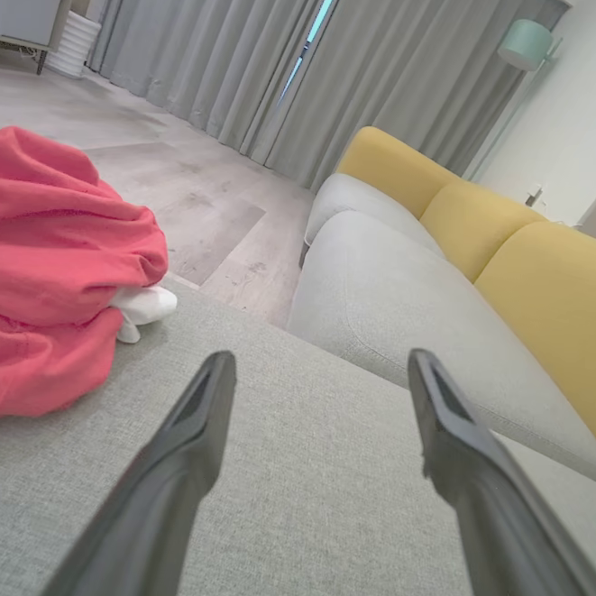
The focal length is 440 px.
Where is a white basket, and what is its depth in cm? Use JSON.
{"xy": [80, 31], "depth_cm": 254.1}
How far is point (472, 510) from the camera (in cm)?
7.2
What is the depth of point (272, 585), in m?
0.212
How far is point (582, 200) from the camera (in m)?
1.854
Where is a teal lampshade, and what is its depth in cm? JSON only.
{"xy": [525, 46], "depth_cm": 271.7}
